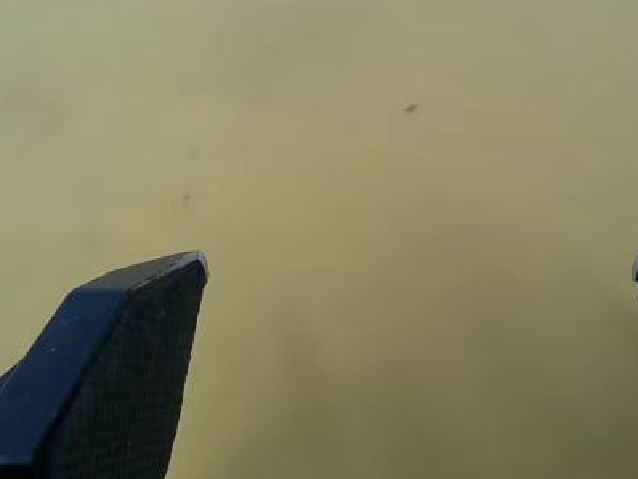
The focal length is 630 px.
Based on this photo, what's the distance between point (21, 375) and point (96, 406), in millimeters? ~8 millimeters
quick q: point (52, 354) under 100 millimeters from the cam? Yes
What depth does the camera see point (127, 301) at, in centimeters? ~7.5 centimeters
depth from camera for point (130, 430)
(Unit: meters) ~0.074 meters
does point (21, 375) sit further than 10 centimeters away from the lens No
